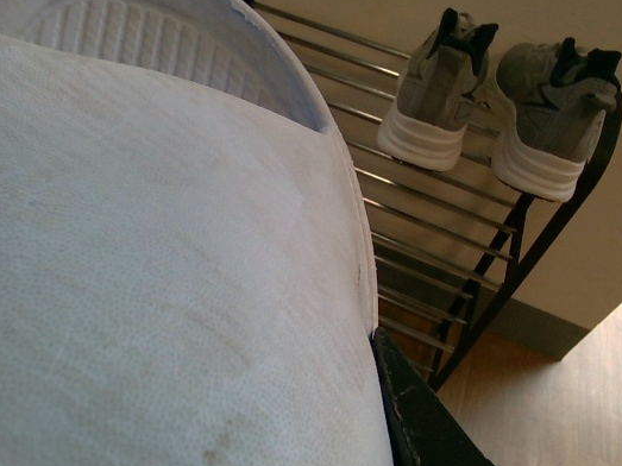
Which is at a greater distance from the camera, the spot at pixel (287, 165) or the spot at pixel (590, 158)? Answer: The spot at pixel (590, 158).
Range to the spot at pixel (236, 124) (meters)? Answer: 0.075 m.
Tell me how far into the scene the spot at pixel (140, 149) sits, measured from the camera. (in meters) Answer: 0.065 m.
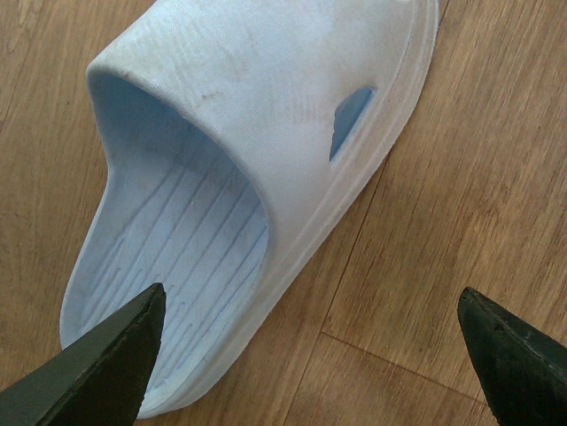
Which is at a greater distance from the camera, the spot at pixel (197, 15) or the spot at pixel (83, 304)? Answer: The spot at pixel (83, 304).
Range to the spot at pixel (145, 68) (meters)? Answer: 0.093 m.
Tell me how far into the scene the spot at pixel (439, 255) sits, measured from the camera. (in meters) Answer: 0.135 m.
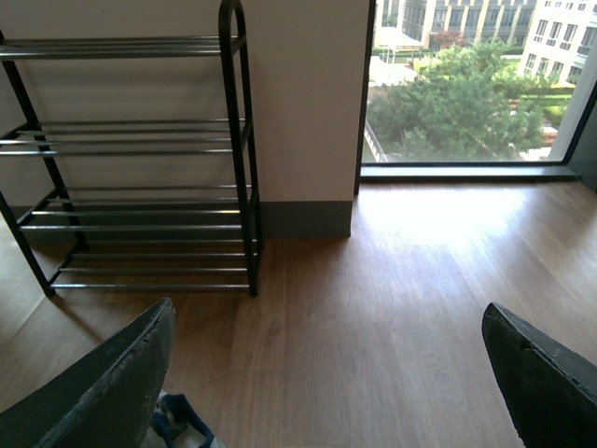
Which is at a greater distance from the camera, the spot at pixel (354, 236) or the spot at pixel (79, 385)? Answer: The spot at pixel (354, 236).
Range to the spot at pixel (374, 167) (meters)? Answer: 1.370 m.
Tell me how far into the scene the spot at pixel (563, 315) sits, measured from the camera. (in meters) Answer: 0.804 m.
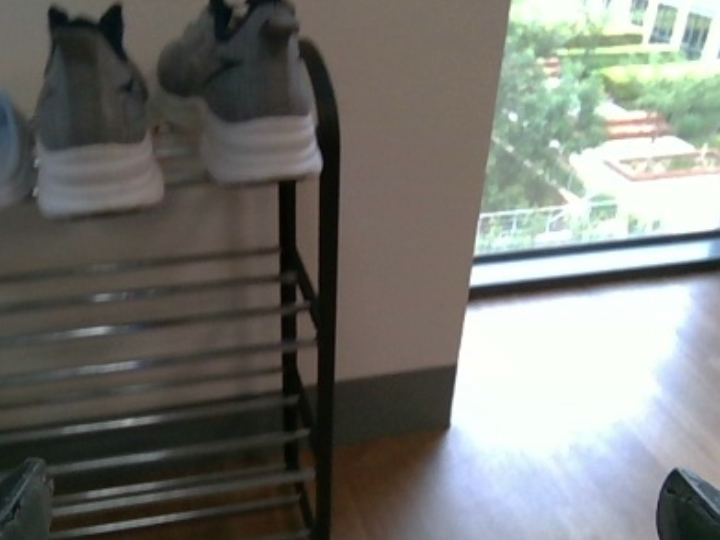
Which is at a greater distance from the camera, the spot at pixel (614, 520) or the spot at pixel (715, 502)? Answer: The spot at pixel (614, 520).
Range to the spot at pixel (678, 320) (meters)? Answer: 1.301 m.
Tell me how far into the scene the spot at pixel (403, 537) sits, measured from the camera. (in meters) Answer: 0.828 m.
